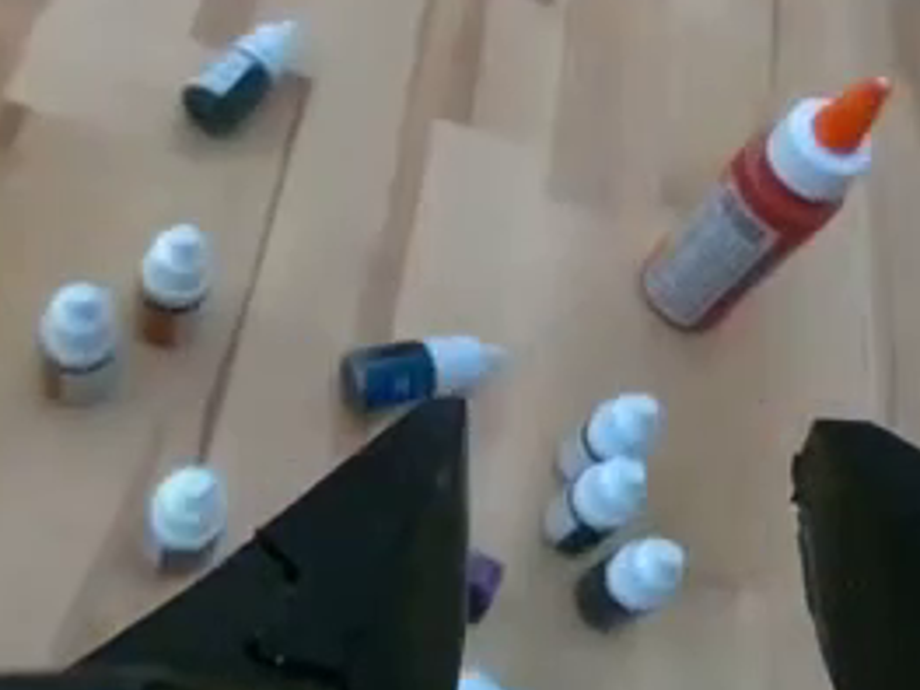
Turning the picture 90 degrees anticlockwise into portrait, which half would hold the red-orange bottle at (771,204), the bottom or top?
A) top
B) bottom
A) top
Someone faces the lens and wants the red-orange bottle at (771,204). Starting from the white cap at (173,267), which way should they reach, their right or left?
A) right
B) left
B) left
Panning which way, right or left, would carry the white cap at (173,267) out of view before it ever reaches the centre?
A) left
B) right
B) right
